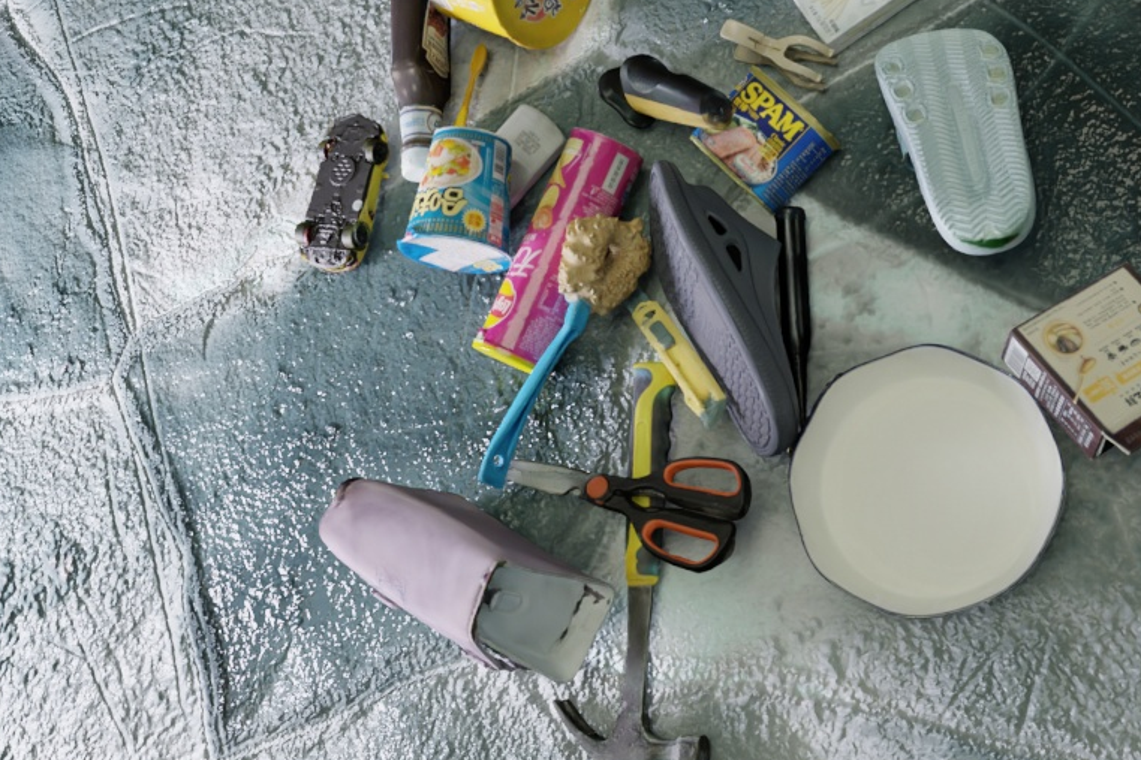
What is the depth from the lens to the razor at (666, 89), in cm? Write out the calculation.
Edges: (605, 70), (720, 130)
Actual span across the line of sight ~ 11.1 cm
Span in the image = sqrt((720 - 605)**2 + (130 - 70)**2) = 130 px
Focal length ~ 1370 px
Depth = focal length * actual span / span in the image = 1370 * 11.1 / 130 = 117.0 cm
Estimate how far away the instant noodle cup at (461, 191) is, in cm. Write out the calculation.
Edges: (455, 126), (455, 273)
Actual span across the line of sight ~ 12.9 cm
Span in the image = 273 - 126 = 147 px
Depth = focal length * actual span / span in the image = 1370 * 12.9 / 147 = 120.2 cm
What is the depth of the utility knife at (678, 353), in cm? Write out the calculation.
Edges: (640, 296), (717, 418)
Actual span across the line of sight ~ 12.0 cm
Span in the image = sqrt((717 - 640)**2 + (418 - 296)**2) = 144 px
Depth = focal length * actual span / span in the image = 1370 * 12.0 / 144 = 114.2 cm
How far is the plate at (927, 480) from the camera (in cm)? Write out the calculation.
Edges: (788, 478), (1065, 478)
Actual span across the line of sight ~ 20.8 cm
Span in the image = 1065 - 788 = 277 px
Depth = focal length * actual span / span in the image = 1370 * 20.8 / 277 = 102.9 cm
